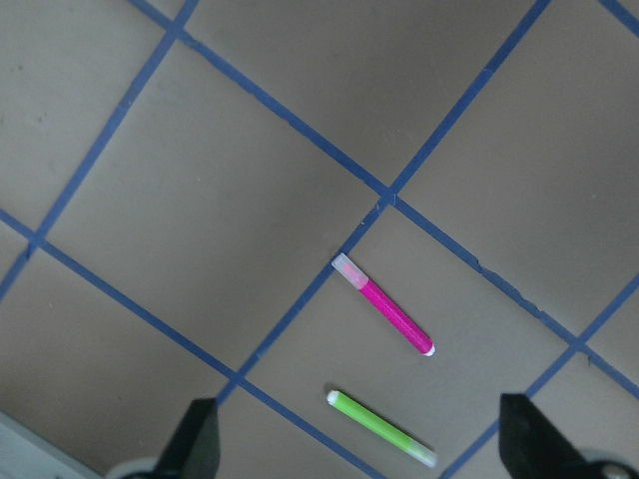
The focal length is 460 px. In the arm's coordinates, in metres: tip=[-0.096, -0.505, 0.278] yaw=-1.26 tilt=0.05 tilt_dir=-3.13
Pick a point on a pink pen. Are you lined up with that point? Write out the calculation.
Pink pen: pixel (371, 291)
Spot straight below the gripper: (339, 252)
Gap right in the picture ≈ 0.030 m
Gap up in the picture ≈ -0.038 m
Picture right, in the arm's axes = (cos(yaw), sin(yaw)) = (cos(-1.26), sin(-1.26)) = (0.306, -0.952)
Picture up, in the arm's axes = (-sin(yaw), cos(yaw)) = (0.952, 0.306)
Move = gap right * picture right + gap up * picture up = 0.030 * (0.306, -0.952) + (-0.038) * (0.952, 0.306) = (-0.027, -0.040) m
Goal = tip + move = (-0.096, -0.505) + (-0.027, -0.040) = (-0.123, -0.545) m
Distance to move = sqrt((-0.027)^2 + (-0.040)^2) = 0.048 m
Lined up (within 0.02 m)? 0.048 >= 0.02, so no
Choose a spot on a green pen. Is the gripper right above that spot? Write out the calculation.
Green pen: pixel (337, 399)
Spot straight below the gripper: (339, 252)
Gap right in the picture ≈ -0.004 m
Gap up in the picture ≈ -0.150 m
Picture right, in the arm's axes = (cos(yaw), sin(yaw)) = (cos(-1.26), sin(-1.26)) = (0.306, -0.952)
Picture up, in the arm's axes = (-sin(yaw), cos(yaw)) = (0.952, 0.306)
Move = gap right * picture right + gap up * picture up = -0.004 * (0.306, -0.952) + (-0.150) * (0.952, 0.306) = (-0.144, -0.042) m
Goal = tip + move = (-0.096, -0.505) + (-0.144, -0.042) = (-0.240, -0.547) m
Distance to move = sqrt((-0.144)^2 + (-0.042)^2) = 0.150 m
Lined up (within 0.02 m)? 0.150 >= 0.02, so no
